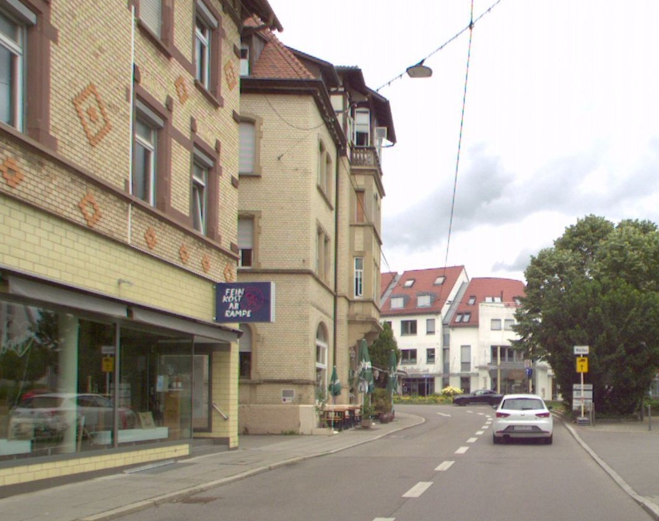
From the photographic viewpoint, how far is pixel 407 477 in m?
10.3

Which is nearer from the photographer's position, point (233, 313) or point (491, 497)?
point (491, 497)

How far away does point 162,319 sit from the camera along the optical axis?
12472 millimetres

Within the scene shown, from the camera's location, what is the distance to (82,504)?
8.27 meters

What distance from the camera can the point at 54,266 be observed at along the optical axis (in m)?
10.3

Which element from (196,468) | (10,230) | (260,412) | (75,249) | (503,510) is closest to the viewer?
(503,510)

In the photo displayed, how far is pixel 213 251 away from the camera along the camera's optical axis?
1523 centimetres

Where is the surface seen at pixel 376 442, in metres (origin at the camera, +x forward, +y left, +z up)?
(18.00, -1.38, -5.41)

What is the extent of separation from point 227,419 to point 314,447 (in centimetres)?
256

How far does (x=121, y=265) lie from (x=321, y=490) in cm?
533

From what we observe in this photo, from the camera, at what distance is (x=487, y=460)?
40.3 ft

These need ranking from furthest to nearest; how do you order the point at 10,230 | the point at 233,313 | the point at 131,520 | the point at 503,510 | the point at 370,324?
1. the point at 370,324
2. the point at 233,313
3. the point at 10,230
4. the point at 131,520
5. the point at 503,510

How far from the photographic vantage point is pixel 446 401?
177ft

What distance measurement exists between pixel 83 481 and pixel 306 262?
12.8 m

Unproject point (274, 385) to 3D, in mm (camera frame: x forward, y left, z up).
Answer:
(21447, 1793, -4236)

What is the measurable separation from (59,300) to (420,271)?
66449mm

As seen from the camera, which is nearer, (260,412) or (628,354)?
(260,412)

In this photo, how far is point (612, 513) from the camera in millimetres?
6560

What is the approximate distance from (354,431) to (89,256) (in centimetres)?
1325

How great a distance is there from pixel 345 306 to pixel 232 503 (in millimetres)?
18061

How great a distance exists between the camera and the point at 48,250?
402 inches

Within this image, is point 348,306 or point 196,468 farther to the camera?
point 348,306

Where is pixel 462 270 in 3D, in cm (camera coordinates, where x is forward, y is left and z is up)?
(7086, -1573, -89)
